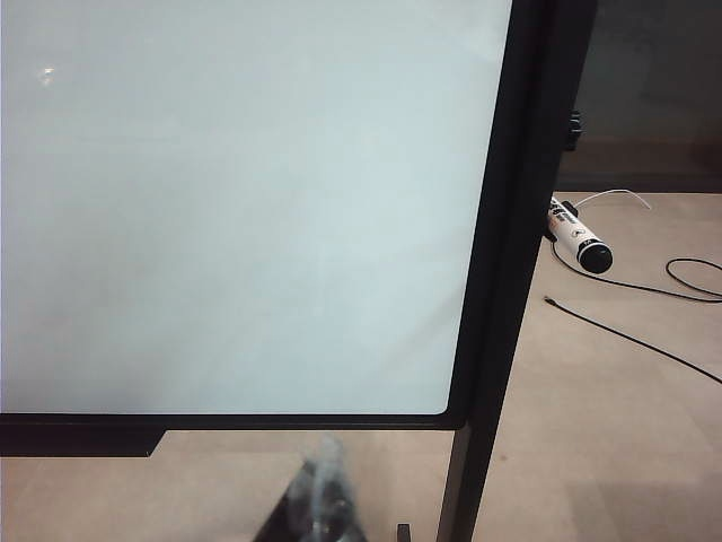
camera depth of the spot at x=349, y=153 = 28cm
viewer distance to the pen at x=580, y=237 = 26cm
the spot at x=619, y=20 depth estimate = 212cm
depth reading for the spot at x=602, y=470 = 117cm
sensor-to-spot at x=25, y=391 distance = 36cm
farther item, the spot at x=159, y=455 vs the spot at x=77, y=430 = The spot at x=159, y=455
